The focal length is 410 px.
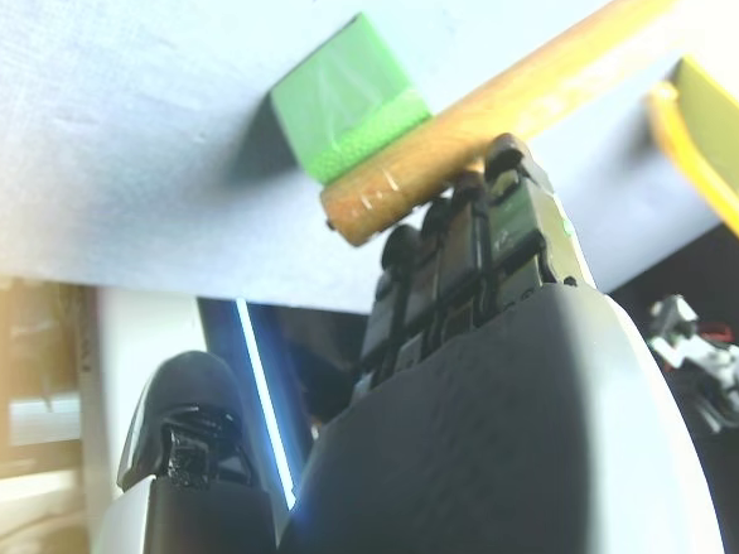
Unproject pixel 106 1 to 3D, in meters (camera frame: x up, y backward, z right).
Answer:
(0.108, -0.174, -0.103)

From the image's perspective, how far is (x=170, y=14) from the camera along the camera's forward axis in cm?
18.5

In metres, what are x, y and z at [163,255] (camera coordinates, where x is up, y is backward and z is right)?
(0.015, -0.304, -0.142)

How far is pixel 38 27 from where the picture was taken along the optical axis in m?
0.173

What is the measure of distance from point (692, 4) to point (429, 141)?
0.116 meters

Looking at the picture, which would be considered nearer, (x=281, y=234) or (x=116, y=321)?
(x=281, y=234)

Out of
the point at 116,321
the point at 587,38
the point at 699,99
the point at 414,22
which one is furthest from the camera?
the point at 116,321

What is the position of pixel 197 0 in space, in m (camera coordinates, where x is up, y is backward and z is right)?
(0.117, -0.185, -0.072)

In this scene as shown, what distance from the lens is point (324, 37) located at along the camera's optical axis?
21.6cm

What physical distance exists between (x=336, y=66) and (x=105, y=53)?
0.098 meters

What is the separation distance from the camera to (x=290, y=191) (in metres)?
0.299

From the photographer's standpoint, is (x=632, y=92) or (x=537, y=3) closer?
(x=537, y=3)

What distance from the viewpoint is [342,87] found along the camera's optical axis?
200 millimetres

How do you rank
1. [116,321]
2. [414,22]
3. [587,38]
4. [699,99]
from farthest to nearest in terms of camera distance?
1. [116,321]
2. [699,99]
3. [414,22]
4. [587,38]

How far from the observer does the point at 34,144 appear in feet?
0.689

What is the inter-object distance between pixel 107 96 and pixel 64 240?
103 mm

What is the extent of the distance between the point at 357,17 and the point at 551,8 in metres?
0.128

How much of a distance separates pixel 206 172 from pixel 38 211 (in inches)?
3.46

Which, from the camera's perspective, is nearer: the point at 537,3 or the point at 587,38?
the point at 587,38

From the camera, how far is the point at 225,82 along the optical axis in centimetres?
21.9

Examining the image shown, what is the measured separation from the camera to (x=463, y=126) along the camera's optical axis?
0.177 meters

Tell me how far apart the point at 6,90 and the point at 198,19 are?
0.085 metres

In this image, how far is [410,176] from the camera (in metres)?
0.185
